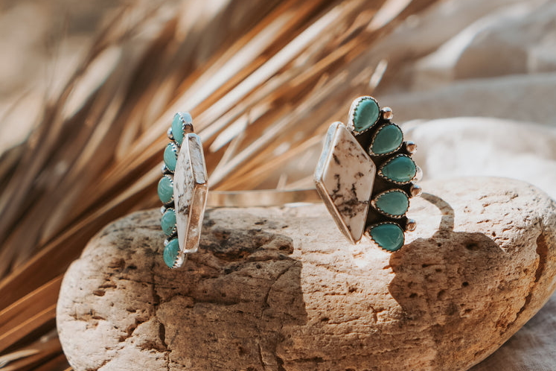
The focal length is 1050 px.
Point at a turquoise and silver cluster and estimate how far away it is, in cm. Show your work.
Pixel: (368, 176)
Endpoints: (359, 100), (382, 248)
Apparent span = √((382 - 359)² + (248 - 100)²) = 150 px
True span ≈ 3.4 cm
Distance from the camera = focal length × true span / apparent span = 1050 × 3.4 / 150 = 23.8 cm
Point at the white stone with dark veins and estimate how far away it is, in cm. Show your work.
Pixel: (345, 181)
Endpoints: (336, 123), (353, 241)
Apparent span = √((353 - 336)² + (241 - 123)²) = 119 px
True span ≈ 2.7 cm
Distance from the camera = focal length × true span / apparent span = 1050 × 2.7 / 119 = 23.8 cm
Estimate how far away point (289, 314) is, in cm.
23.1
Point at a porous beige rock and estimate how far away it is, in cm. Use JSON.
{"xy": [307, 307], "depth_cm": 23.1}
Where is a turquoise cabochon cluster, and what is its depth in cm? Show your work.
Pixel: (387, 170)
Endpoints: (371, 95), (397, 248)
Apparent span = √((397 - 371)² + (248 - 95)²) = 155 px
True span ≈ 3.5 cm
Distance from the camera = focal length × true span / apparent span = 1050 × 3.5 / 155 = 23.7 cm
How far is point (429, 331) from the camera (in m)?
0.23
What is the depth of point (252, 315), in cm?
23.4
